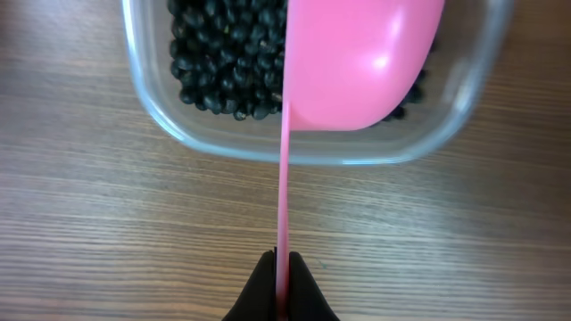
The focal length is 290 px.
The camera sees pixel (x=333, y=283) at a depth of 287 mm.
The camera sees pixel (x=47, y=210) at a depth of 242 mm.
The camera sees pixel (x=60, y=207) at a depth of 242 mm.
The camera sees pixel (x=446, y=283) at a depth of 293 mm.
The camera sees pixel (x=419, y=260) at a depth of 278 mm.
